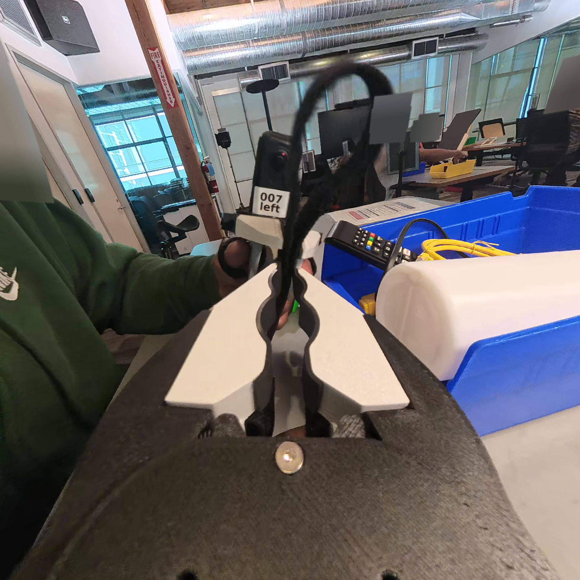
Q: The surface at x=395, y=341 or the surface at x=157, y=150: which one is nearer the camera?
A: the surface at x=395, y=341
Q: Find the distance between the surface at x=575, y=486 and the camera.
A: 0.136 m
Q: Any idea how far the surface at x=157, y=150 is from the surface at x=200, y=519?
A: 5.802 m
